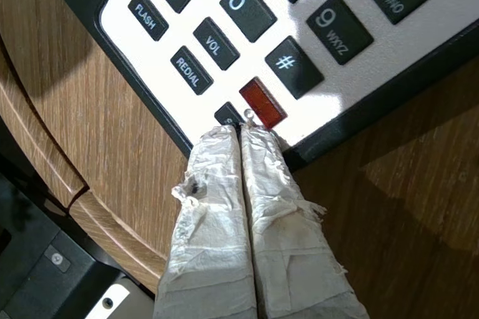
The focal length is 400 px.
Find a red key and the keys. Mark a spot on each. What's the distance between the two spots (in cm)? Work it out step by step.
Red key: at (262, 103), depth ≈ 11.8 cm
Keys: at (250, 11), depth ≈ 10.9 cm
Gap in the image plane ≈ 2.4 cm
Depth gap = 11.8 − 10.9 = 0.9 cm
Straight-line distance = √(gap in the image plane² + depth gap²) = √(2.4² + 0.9²) = 2.6 cm
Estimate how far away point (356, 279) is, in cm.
16.3
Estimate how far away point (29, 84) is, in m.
0.204
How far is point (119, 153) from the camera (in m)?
0.194
